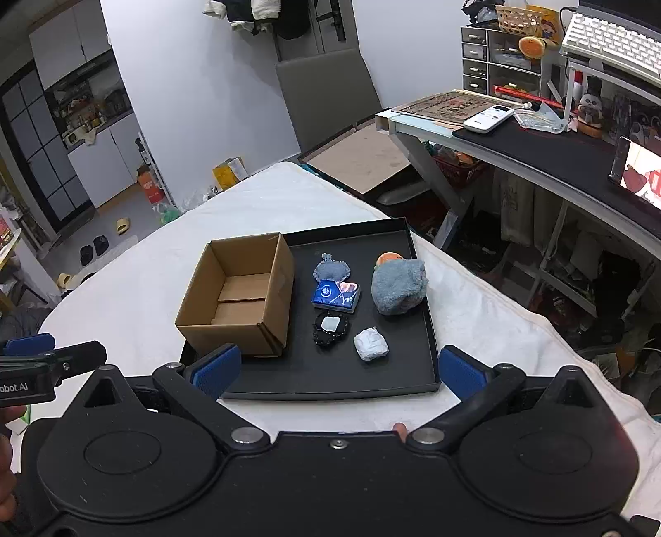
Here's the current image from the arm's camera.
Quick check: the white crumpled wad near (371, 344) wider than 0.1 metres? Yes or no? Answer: No.
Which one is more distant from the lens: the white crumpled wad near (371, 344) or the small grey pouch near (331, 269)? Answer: The small grey pouch.
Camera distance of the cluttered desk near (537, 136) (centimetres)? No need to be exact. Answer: ~41 centimetres.
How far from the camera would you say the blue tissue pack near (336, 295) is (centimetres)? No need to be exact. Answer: ~51 centimetres.
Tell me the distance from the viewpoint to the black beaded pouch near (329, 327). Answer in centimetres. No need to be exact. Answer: ~48 centimetres.
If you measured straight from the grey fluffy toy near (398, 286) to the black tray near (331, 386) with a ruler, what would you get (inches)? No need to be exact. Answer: ~7 inches.
